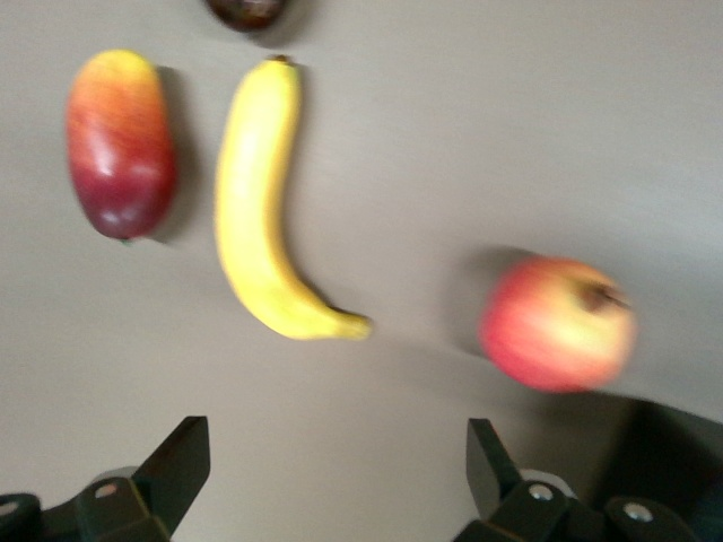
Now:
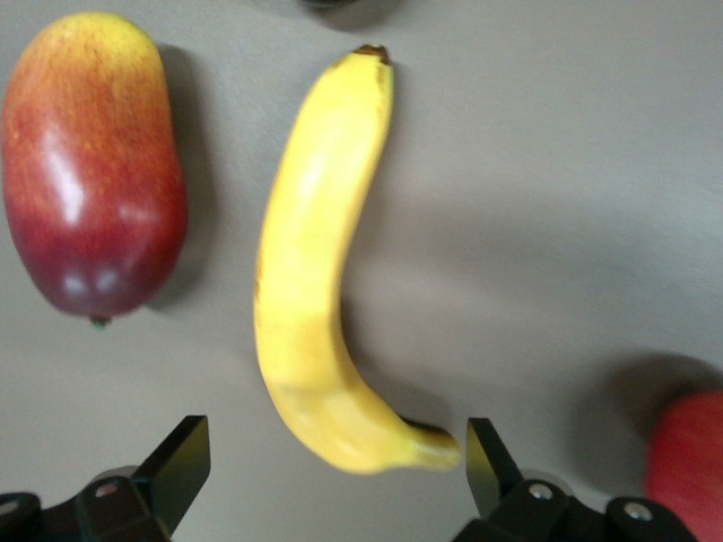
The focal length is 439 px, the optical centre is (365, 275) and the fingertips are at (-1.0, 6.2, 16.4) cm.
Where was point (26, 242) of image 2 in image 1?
[80, 188]
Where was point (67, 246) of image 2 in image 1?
[103, 189]
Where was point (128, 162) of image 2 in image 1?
[138, 135]
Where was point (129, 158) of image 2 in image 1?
[138, 133]
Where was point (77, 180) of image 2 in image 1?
[108, 147]
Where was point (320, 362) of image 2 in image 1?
[262, 260]
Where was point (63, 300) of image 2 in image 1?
[102, 226]
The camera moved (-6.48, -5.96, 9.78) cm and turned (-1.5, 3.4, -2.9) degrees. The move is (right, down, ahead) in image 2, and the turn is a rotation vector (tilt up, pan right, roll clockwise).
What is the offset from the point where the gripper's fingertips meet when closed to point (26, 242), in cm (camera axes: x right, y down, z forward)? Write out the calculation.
In image 1: (80, 188)
Lens distortion: small
Corrected for the turn = (80, 188) rotated by (1.5, -3.4, 2.9) degrees = (45, 156)
Disparity in y = 156 − 242 = -86 px
Pixels from centre = 156 − 275 = -119 px
Depth = (focal length × move down − pixels from centre × move ahead) ÷ disparity = (439 × (-5.96) − (-119) × 9.78) ÷ (-86) = (-2616.44 − (-1163.82)) ÷ (-86) = -1452.62 ÷ (-86) = 16.9 cm
Right of the camera ≈ -13.2 cm
Down from the camera ≈ -1.3 cm
From the fingertips = (right, down, depth) − fingertips = (-13.2, -1.3, 16.9) − (-1.0, 6.2, 16.4) = (-12.2, -7.5, 0.5) cm
Between the fingers? no
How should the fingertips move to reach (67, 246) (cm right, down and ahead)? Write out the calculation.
In image 1: (103, 189)
Lens distortion: small
Corrected for the turn = (103, 189) rotated by (1.5, -3.4, 2.9) degrees = (70, 159)
Disparity in y = 159 − 246 = -87 px
Pixels from centre = 159 − 275 = -116 px
Depth = (focal length × move down − pixels from centre × move ahead) ÷ disparity = (439 × (-5.96) − (-116) × 9.78) ÷ (-87) = (-2616.44 − (-1134.48)) ÷ (-87) = -1481.96 ÷ (-87) = 17.0 cm
Right of the camera = (x − centre x) × depth ÷ focal length = (67 − 365) × 17.0 ÷ 439 = -11.5 cm
Down from the camera = (y − centre y) × depth ÷ focal length = (246 − 275) × 17.0 ÷ 439 = -1.1 cm
From the fingertips = (right, down, depth) − fingertips = (-11.5, -1.1, 17.0) − (-1.0, 6.2, 16.4) = (-10.5, -7.3, 0.6) cm
Between the fingers? no
